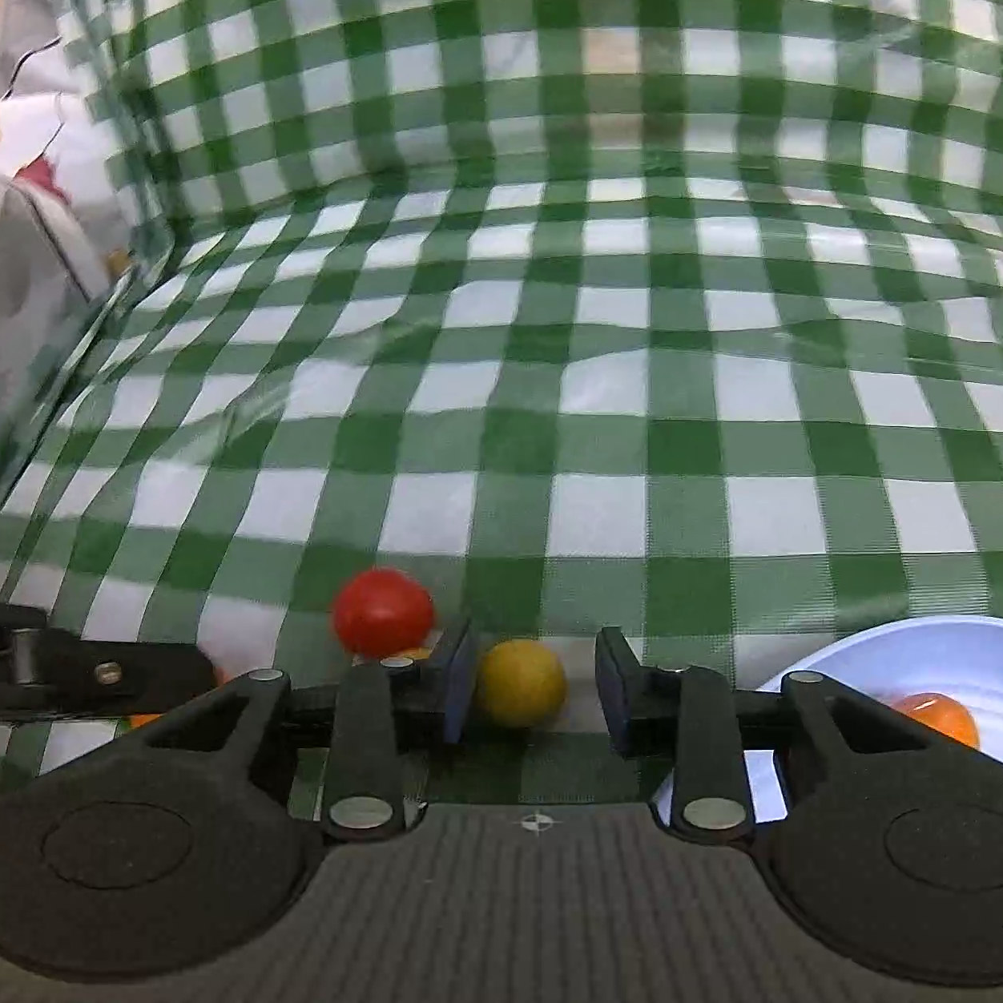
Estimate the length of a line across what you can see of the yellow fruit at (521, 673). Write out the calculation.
Real size ≈ 2.5 cm
Edges: (521, 639), (521, 727)
Apparent size = 727 - 639 = 88 px
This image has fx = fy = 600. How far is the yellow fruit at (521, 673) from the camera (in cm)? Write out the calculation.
Distance = focal length × real size / apparent size = 600 × 2.5 / 88 = 17.0 cm
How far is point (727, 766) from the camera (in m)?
0.066
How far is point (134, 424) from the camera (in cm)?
26.1
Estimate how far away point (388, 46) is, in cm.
29.5
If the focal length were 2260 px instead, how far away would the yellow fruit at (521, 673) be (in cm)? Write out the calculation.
Distance = focal length × real size / apparent size = 2260 × 2.5 / 88 = 64.2 cm
